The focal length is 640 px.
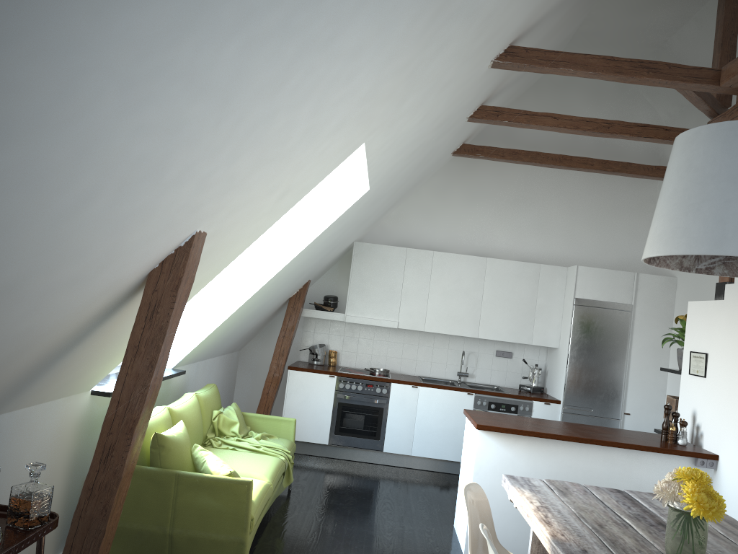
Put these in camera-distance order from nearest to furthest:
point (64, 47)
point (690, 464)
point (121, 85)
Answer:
point (64, 47)
point (121, 85)
point (690, 464)

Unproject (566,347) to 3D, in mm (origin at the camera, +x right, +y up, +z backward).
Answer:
(2101, -749, -6812)

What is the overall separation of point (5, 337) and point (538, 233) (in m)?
6.36

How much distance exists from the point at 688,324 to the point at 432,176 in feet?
11.5

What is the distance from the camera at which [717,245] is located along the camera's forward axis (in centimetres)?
225

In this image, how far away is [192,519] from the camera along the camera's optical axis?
3.49m

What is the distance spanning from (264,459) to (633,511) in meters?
2.53

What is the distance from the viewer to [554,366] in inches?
282

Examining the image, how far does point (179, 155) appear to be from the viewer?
2045mm

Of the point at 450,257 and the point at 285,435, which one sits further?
the point at 450,257

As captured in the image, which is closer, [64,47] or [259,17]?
[64,47]

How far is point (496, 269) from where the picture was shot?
7131 mm

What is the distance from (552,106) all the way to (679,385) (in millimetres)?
3503

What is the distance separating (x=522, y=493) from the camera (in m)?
3.25

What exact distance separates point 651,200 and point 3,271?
24.0ft

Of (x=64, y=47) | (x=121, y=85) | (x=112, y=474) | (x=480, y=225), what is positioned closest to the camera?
(x=64, y=47)

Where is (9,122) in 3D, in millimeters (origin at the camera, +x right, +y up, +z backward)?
(-744, 318, -1322)

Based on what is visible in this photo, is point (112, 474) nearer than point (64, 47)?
No

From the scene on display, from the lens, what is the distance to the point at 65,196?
1.73m

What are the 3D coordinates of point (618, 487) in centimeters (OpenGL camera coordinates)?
(175, -147, -447)

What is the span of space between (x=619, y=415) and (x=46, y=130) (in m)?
6.49

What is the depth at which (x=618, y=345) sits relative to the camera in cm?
674

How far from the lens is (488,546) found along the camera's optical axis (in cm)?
251
